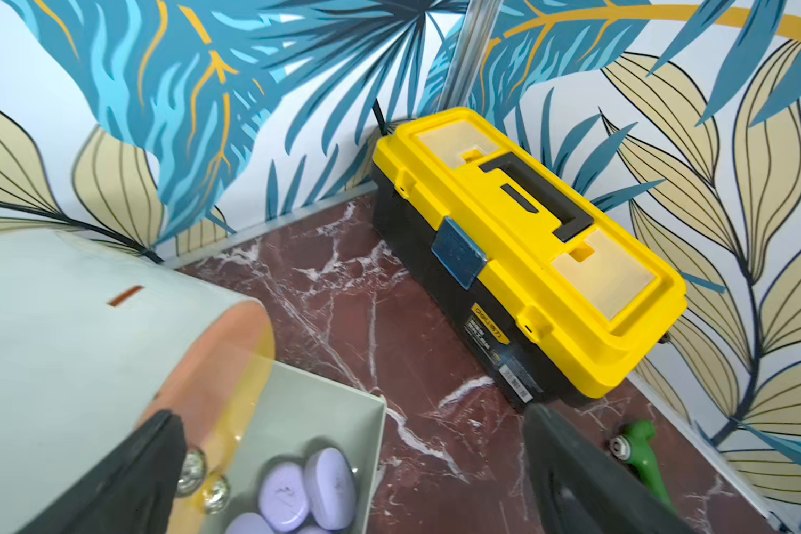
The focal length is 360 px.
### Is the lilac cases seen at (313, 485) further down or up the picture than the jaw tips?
The lilac cases seen at (313, 485) is further down in the picture.

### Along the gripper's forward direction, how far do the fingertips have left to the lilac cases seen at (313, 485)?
5.0 inches from the fingertips.

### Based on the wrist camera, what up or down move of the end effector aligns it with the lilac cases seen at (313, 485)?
That's 10.5 inches down, gripper frame.

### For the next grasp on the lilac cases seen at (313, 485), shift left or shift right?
The lilac cases seen at (313, 485)? left.

